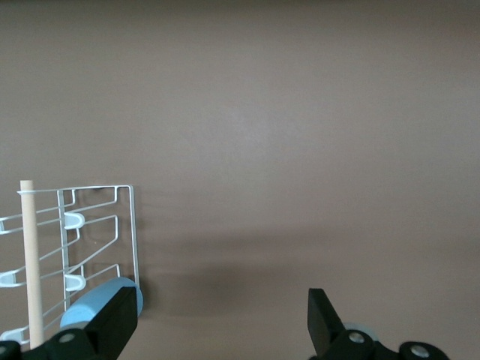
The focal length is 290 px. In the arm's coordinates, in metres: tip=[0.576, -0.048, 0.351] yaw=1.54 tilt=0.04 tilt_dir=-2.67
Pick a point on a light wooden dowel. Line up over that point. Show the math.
Light wooden dowel: at (28, 215)
Spot straight below the gripper: (240, 208)
Offset right in the image ≈ -0.249 m
Offset up in the image ≈ 0.019 m (measured parallel to the ground, though from here the point appears below the landing spot)
Image right, in the arm's axes = (cos(yaw), sin(yaw)) = (cos(1.54), sin(1.54)) = (0.031, 1.000)
Image up, in the arm's axes = (-sin(yaw), cos(yaw)) = (-1.000, 0.031)
Move = offset right · image right + offset up · image up = -0.249 · (0.031, 1.000) + 0.019 · (-1.000, 0.031) = (-0.027, -0.248) m
Target = tip + move = (0.576, -0.048) + (-0.027, -0.248) = (0.549, -0.296) m
Distance to move = √((-0.027)² + (-0.248)²) = 0.249 m
Lined up already (within 0.02 m)? 0.249 ≥ 0.02, so no
